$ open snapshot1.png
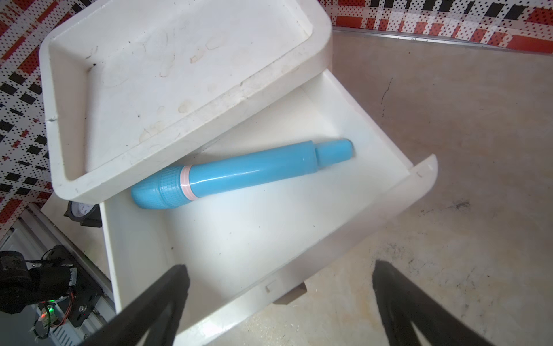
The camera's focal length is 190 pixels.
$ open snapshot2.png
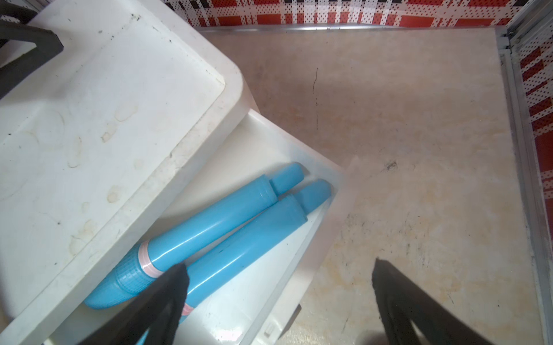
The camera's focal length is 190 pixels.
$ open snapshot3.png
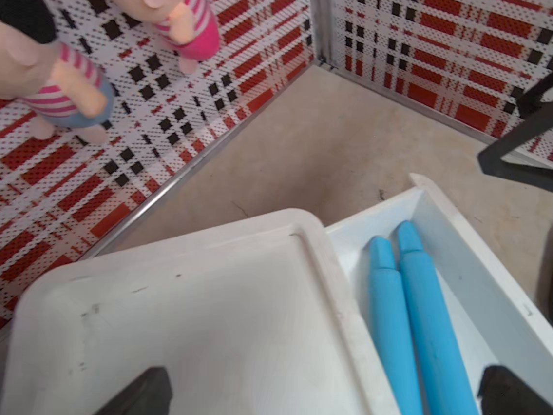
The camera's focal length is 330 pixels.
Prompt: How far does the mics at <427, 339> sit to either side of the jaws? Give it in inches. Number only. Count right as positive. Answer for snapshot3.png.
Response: 3.3

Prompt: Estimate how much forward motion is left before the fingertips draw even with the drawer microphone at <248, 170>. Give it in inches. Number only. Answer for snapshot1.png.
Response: 4.4

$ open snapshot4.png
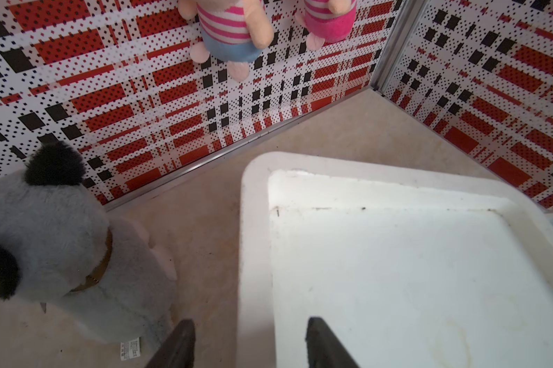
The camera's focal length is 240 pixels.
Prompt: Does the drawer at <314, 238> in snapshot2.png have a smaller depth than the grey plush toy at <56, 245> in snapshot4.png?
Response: Yes

